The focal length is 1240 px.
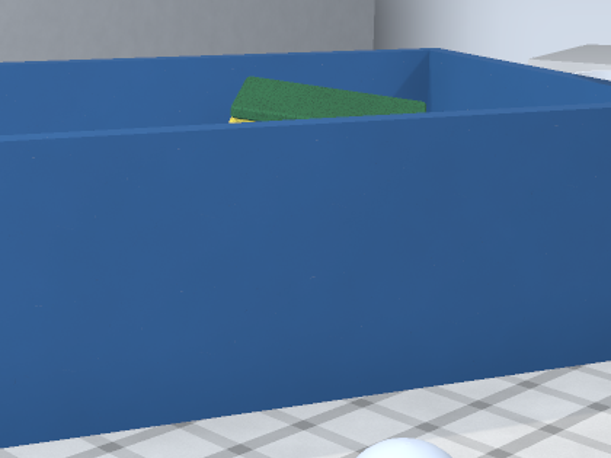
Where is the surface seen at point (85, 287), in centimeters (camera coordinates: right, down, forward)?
(-8.5, 2.2, 47.5)

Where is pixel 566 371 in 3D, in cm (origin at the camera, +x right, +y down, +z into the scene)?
(11.9, 6.5, 57.3)

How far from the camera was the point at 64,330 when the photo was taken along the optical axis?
475mm

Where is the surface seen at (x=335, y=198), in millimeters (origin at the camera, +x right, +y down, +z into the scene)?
(12, -13, 510)

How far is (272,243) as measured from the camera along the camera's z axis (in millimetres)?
503

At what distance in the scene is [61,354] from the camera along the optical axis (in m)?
0.477

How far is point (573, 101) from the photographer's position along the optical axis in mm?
658

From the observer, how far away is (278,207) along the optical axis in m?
0.500

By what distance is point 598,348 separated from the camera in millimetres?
583

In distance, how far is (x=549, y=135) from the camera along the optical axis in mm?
545

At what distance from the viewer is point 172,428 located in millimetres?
499

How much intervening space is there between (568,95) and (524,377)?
17.4 cm

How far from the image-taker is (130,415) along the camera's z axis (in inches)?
19.47
